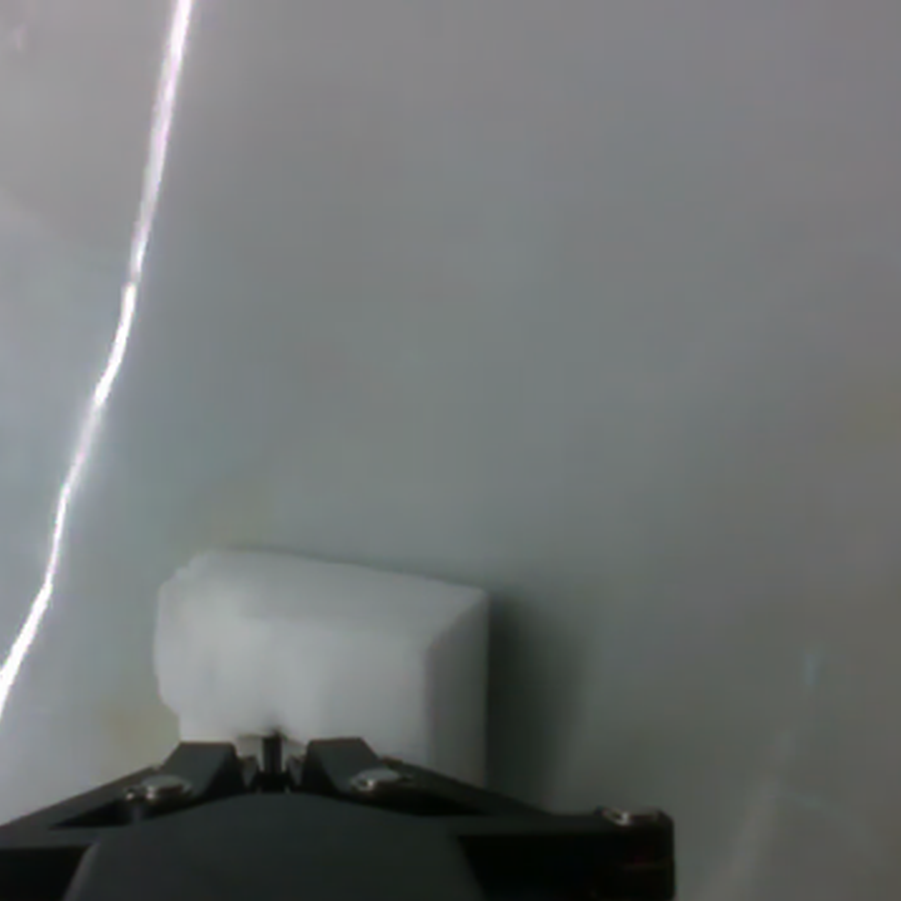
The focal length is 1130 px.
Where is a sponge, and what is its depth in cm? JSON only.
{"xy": [313, 650], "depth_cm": 22.8}
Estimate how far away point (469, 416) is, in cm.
23.5
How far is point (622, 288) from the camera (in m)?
0.218
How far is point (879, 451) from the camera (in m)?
0.206
